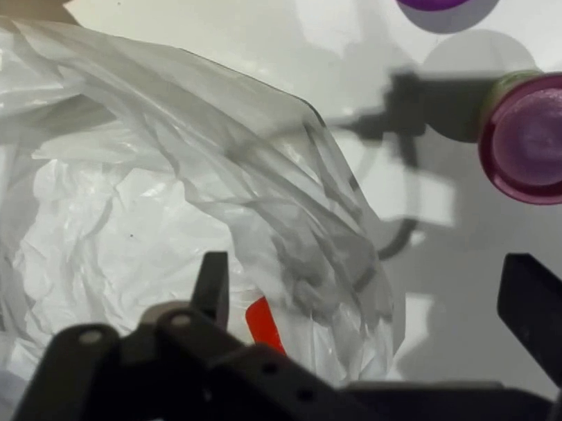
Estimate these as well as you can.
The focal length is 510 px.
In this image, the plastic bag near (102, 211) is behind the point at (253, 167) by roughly 9 cm.
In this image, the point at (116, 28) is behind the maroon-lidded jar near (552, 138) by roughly 7 cm.
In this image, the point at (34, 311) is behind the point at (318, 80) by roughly 10 cm.
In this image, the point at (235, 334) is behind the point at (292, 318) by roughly 8 cm.
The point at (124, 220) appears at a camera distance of 31 cm.
